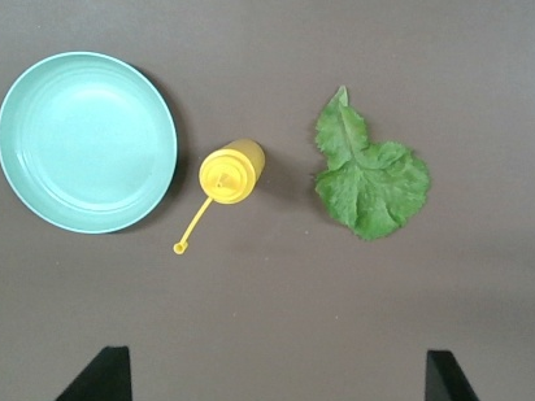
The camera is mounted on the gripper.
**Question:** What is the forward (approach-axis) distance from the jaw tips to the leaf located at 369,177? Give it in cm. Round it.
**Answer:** 40

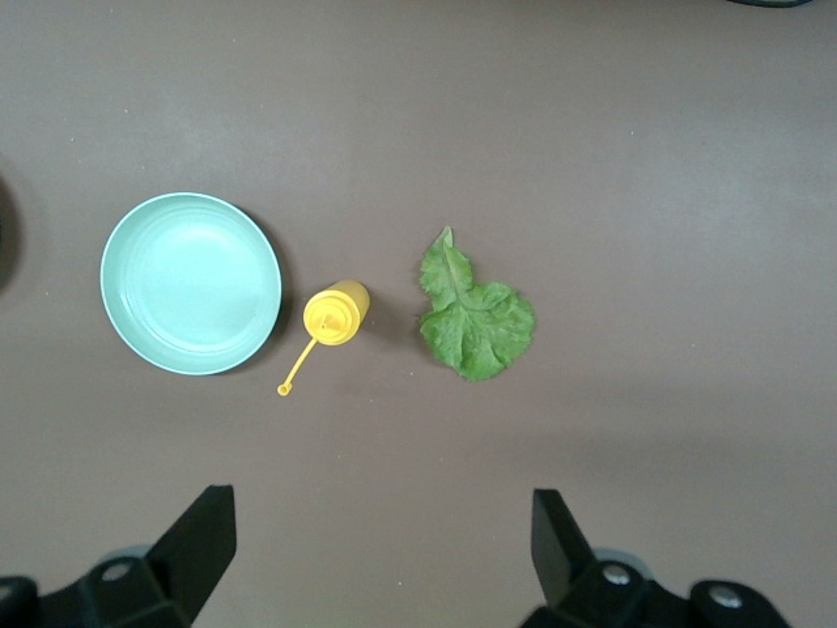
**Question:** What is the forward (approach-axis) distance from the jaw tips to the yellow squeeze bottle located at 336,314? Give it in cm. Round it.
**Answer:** 26

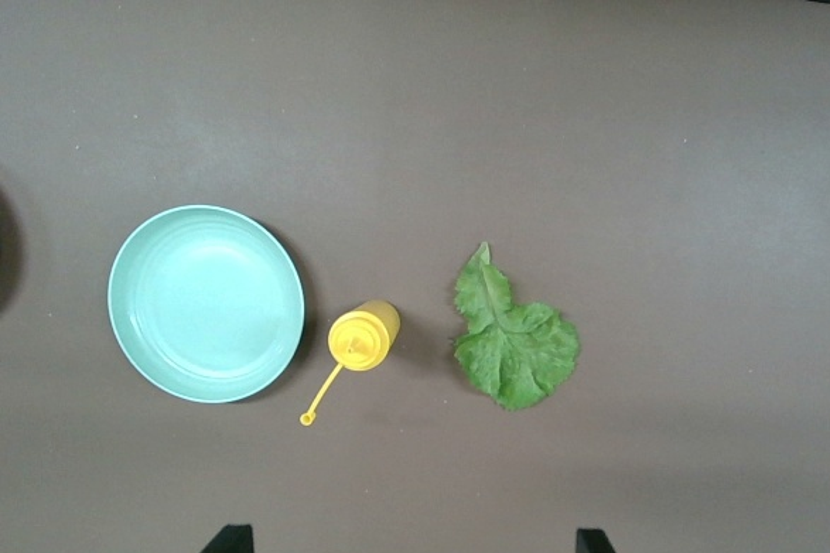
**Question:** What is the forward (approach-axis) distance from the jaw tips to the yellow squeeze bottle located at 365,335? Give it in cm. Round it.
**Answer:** 26

